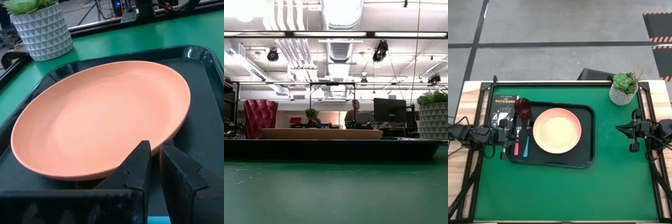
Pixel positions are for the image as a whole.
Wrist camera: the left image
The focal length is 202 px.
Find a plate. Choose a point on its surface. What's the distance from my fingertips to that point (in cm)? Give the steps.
Where the fingertips would meet: pixel (154, 148), depth ≈ 11.0 cm
Plate: pixel (103, 118), depth ≈ 33.3 cm
Ahead = object depth - fingertip depth = 33.3 - 11.0 = 22.3 cm
Right of the fingertips ≈ -6.4 cm
Down from the fingertips ≈ -1.1 cm
Straight-line distance = sqrt(ahead^2 + right^2 + down^2) = sqrt(22.3^2 + (-6.4)^2 + (-1.1)^2) = 23.2 cm
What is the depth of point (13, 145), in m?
0.264
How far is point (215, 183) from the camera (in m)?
0.063
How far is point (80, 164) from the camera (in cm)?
26.7
